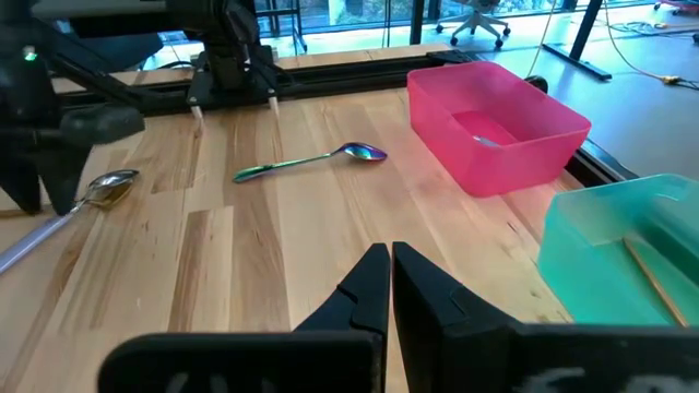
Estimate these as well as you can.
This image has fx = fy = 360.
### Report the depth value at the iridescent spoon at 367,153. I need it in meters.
Around 0.403 meters

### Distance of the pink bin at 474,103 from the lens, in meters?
Around 0.487 meters

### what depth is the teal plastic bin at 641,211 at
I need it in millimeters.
Around 295 millimeters

